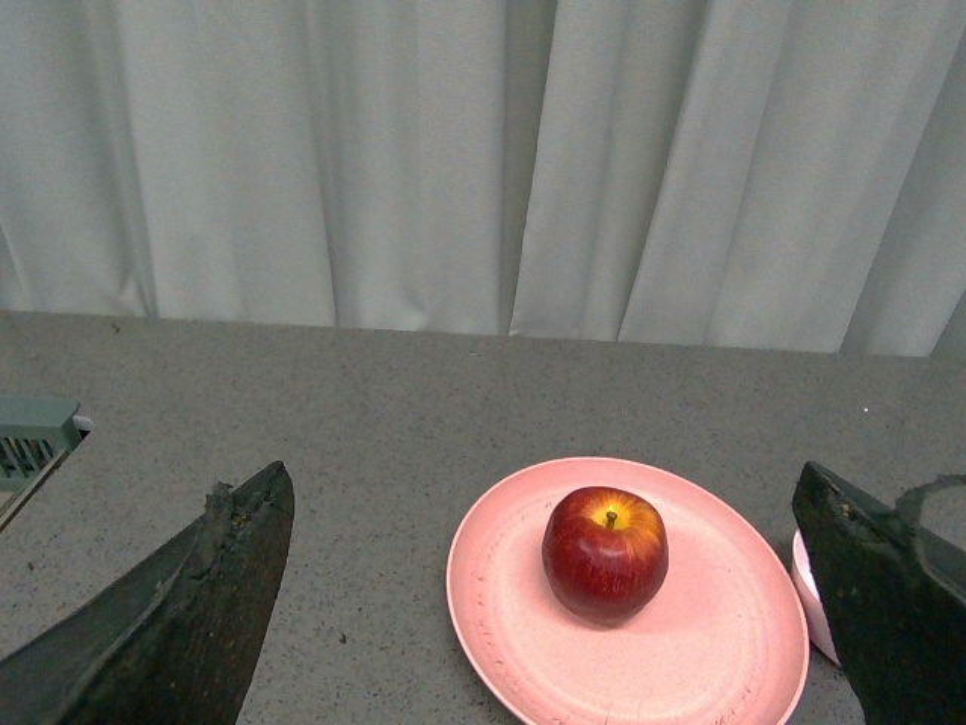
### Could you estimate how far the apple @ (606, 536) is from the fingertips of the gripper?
27.4 centimeters.

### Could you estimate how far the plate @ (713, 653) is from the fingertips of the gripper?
34.6 centimeters.

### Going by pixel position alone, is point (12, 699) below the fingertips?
Yes.

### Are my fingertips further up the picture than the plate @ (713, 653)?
Yes.

